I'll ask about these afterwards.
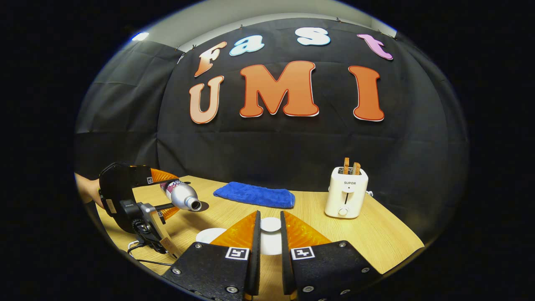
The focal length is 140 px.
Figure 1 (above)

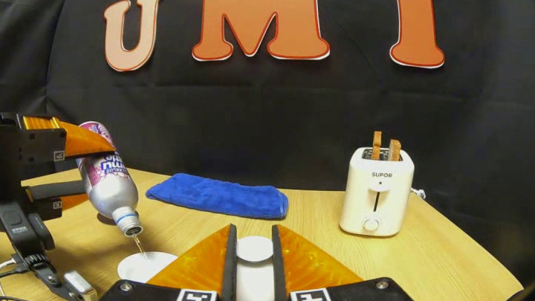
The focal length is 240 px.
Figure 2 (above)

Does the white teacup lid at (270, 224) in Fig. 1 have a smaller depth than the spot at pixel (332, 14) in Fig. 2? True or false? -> true
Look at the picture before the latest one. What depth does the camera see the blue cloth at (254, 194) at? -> 549 millimetres
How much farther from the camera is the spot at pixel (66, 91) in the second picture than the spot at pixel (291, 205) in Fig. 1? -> 299 millimetres
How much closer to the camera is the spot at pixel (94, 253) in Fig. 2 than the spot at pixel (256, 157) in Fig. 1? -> 349 millimetres
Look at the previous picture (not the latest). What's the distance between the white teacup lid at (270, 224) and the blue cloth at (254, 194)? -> 453 millimetres
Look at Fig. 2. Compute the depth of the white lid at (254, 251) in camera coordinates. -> 124 millimetres
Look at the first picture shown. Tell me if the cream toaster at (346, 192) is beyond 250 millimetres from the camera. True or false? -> true
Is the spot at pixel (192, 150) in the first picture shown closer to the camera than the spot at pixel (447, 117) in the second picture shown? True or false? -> false
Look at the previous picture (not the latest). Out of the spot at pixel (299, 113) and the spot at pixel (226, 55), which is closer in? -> the spot at pixel (299, 113)
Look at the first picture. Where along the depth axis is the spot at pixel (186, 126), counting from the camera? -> 767 millimetres
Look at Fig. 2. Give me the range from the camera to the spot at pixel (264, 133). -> 614 millimetres
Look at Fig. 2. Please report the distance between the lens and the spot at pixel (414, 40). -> 414 millimetres
